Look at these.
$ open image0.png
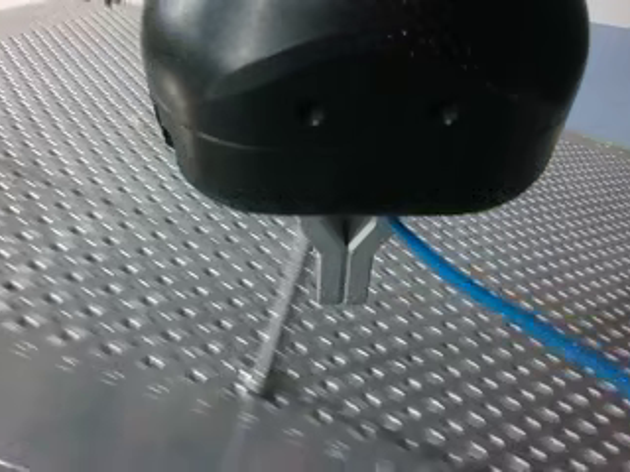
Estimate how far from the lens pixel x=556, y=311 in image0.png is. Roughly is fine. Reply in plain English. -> 40 centimetres, roughly.
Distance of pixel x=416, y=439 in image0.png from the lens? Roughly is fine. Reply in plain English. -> Maybe 26 centimetres.
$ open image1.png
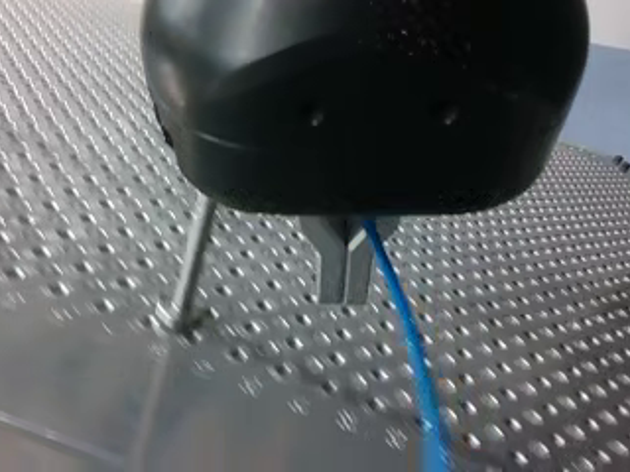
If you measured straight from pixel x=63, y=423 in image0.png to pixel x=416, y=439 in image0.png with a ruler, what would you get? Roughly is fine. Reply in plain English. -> Looks like 15 centimetres.
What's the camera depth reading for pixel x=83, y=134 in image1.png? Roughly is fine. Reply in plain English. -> That's 39 centimetres.
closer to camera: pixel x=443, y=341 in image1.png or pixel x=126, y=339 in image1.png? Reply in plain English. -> Pixel x=126, y=339 in image1.png, it seems.
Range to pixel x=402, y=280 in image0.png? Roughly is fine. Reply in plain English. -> Pixel x=402, y=280 in image0.png sits about 38 centimetres away.
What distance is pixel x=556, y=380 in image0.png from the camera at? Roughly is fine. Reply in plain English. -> About 33 centimetres.
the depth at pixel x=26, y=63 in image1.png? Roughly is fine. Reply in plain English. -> The camera is 47 centimetres from pixel x=26, y=63 in image1.png.
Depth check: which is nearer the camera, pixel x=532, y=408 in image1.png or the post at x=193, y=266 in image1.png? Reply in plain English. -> Going with the post at x=193, y=266 in image1.png.
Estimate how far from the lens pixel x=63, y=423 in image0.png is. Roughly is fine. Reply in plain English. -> 22 centimetres or so.
